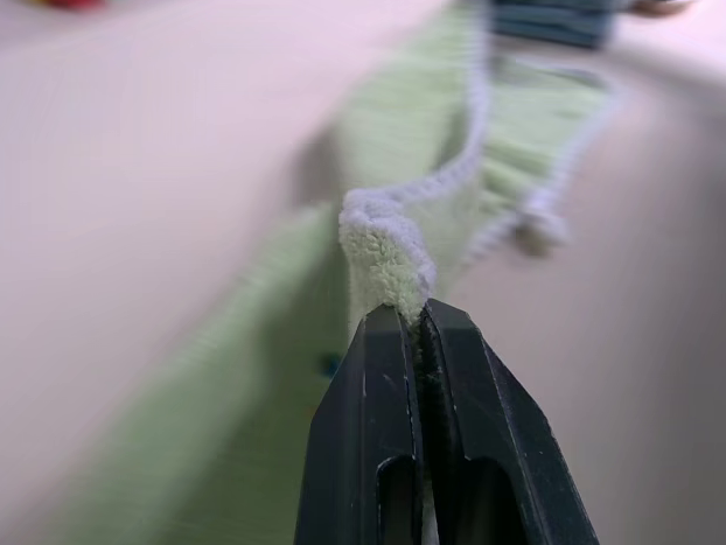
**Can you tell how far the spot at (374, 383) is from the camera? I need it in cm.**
7 cm

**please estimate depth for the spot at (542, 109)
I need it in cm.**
31 cm

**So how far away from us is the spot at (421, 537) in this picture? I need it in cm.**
6 cm

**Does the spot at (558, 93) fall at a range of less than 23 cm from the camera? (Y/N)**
N

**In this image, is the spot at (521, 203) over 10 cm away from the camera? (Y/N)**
Y

